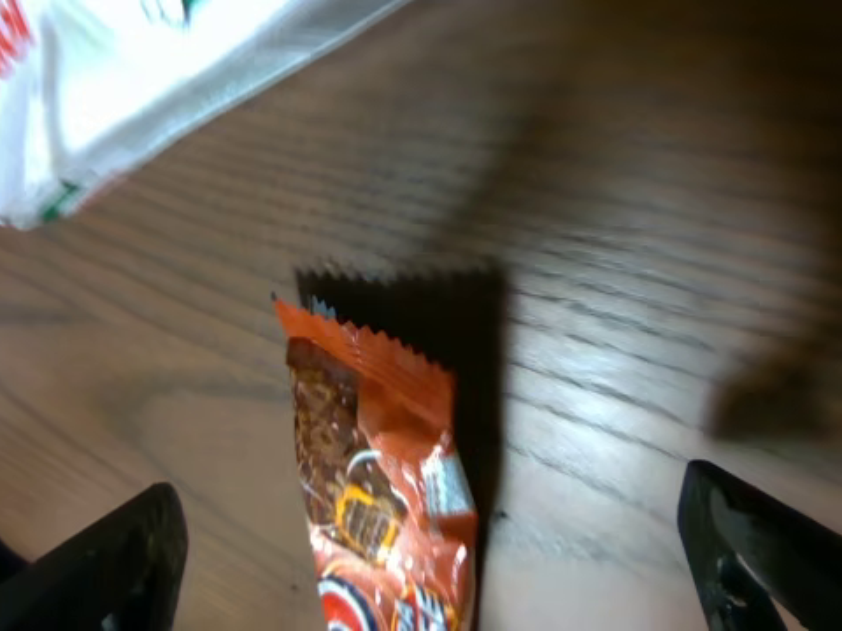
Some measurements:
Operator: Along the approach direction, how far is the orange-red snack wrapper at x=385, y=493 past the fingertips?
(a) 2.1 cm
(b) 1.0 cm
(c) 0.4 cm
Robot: (a) 2.1 cm
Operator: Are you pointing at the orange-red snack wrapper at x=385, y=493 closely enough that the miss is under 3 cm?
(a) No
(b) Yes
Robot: (b) Yes
